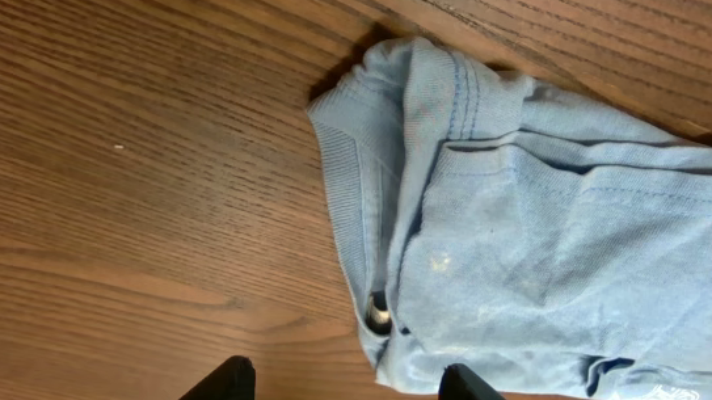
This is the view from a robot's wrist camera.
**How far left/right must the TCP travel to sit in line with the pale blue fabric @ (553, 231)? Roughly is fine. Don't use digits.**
Right: nine centimetres.

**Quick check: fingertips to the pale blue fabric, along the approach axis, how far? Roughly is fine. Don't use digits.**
Nine centimetres.

